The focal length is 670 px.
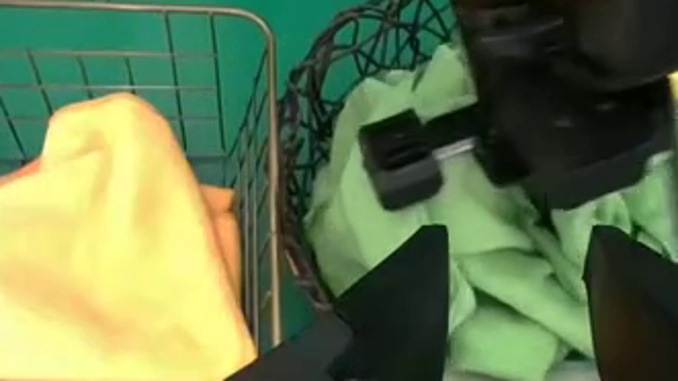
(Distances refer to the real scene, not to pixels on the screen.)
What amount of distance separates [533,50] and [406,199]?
95 millimetres

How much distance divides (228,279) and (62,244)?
81mm

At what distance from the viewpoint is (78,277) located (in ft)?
1.13

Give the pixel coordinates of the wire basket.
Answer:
(248, 93)

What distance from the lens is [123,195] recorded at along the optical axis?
377mm

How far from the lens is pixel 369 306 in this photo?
7.6cm

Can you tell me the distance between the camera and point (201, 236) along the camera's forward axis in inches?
14.68

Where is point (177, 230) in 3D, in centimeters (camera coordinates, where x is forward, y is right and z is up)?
(37.2, -8.4, -2.1)

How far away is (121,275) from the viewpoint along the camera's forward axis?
35.0cm

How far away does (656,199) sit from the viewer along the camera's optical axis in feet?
1.08

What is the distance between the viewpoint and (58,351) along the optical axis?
30.6 cm

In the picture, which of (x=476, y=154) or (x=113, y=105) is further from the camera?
(x=113, y=105)

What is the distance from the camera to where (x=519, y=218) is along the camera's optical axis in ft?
1.02

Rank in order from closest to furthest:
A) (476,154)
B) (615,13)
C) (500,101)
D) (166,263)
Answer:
(615,13) < (500,101) < (476,154) < (166,263)

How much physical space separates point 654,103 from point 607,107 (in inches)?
0.71

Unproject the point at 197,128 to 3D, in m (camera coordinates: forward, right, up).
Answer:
(0.488, -0.098, 0.045)

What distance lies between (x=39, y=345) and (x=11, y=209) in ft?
0.26

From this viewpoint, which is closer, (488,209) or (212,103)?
(488,209)
